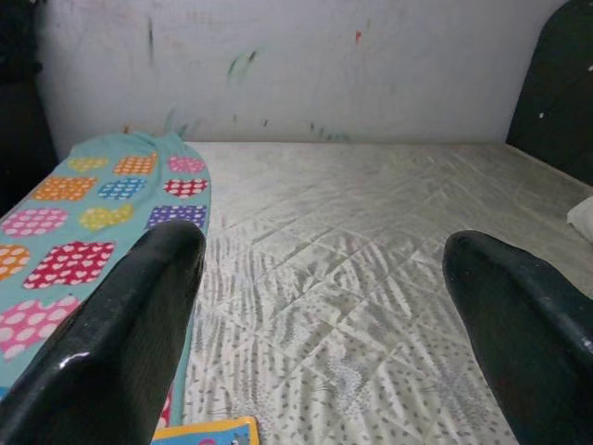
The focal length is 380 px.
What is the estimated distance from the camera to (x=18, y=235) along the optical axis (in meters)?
0.771

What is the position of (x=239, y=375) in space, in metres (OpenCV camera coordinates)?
(-0.085, 0.213, 0.517)

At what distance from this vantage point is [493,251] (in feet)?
0.276

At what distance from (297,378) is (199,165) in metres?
0.801

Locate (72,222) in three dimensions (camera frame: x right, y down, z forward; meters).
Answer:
(-0.502, 0.006, 0.827)

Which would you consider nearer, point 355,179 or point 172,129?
point 355,179

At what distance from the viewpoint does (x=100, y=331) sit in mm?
59

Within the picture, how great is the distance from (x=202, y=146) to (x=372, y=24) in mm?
718

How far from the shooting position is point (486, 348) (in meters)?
0.083

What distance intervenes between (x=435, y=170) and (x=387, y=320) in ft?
2.546

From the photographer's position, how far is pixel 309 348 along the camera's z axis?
565 mm

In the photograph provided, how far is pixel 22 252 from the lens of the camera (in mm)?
725

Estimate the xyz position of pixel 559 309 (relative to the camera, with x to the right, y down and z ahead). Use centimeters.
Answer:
(4.4, 1.5, 6.5)

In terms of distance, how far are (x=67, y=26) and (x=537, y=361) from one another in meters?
1.494

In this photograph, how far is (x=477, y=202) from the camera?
1057 mm

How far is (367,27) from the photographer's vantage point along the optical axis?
4.270ft

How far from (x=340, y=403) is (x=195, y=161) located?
0.888 meters

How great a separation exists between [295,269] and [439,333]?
28.0 centimetres

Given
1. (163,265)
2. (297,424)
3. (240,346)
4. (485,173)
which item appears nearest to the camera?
(163,265)

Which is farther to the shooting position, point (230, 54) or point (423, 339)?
point (230, 54)

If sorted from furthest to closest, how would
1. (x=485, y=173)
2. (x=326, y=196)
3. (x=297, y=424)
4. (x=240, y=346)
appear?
(x=485, y=173), (x=326, y=196), (x=240, y=346), (x=297, y=424)

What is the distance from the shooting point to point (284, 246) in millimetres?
801

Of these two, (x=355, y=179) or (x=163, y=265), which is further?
(x=355, y=179)
